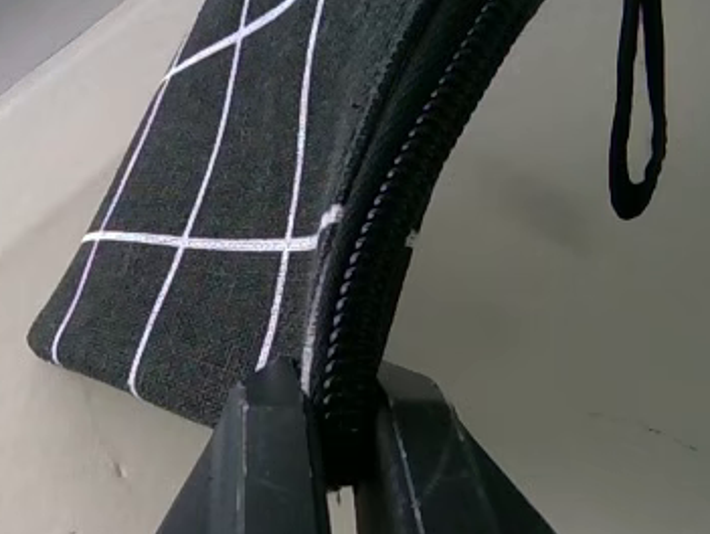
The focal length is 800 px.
From where this photo was taken, how far away is the point at (389, 15)?
A) 6.2 cm B) 9.7 cm
Answer: B)
From where this photo was taken, how far away is the point at (23, 237)?
A) 31.2 cm B) 72.8 cm C) 47.7 cm D) 20.4 cm
Answer: D)
From where this photo was taken, how far away is the point at (94, 417)?
A) 16.8 cm B) 32.5 cm
Answer: A)
From where this photo was taken, how far away is the point at (494, 3)?
A) 8.7 cm B) 13.6 cm
Answer: A)
From where this photo was taken, how far away is the point at (193, 215)?
A) 29.0 cm B) 54.5 cm C) 102.2 cm D) 15.4 cm
Answer: D)
